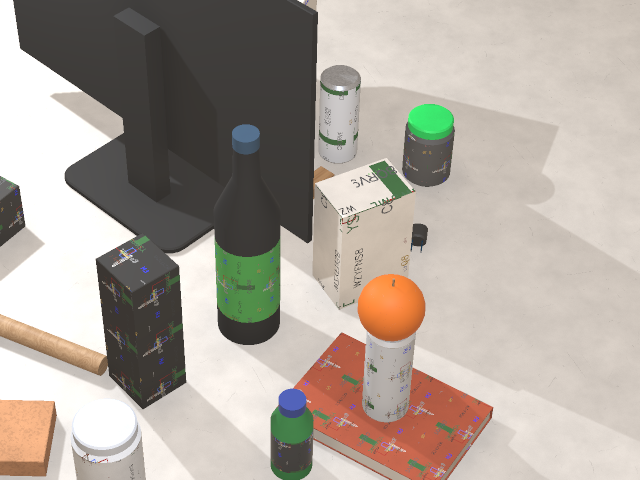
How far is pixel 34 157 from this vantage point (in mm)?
2037

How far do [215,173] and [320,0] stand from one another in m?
0.537

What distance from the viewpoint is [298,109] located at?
1.678 metres

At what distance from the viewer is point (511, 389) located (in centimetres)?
176.4

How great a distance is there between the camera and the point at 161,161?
192.6cm

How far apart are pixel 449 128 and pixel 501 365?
1.110ft

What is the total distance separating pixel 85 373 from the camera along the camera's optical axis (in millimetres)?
1767

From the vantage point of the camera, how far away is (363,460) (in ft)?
5.497

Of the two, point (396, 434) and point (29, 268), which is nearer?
point (396, 434)

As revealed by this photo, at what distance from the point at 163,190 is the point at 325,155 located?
0.229 m

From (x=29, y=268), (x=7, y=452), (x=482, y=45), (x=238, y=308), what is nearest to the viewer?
(x=7, y=452)

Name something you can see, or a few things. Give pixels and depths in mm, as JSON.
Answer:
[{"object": "can", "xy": [339, 113], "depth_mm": 1974}, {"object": "monitor", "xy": [185, 103], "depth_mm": 1839}]

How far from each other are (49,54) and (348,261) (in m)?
0.532

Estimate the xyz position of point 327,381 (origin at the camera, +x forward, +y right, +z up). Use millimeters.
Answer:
(1739, 9, -164)

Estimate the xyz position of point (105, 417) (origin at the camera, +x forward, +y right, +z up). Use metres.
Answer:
(1.535, -0.219, -0.181)

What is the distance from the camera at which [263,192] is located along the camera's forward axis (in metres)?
1.667

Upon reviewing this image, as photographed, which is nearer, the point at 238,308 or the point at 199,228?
the point at 238,308

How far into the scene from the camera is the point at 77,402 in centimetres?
173.5
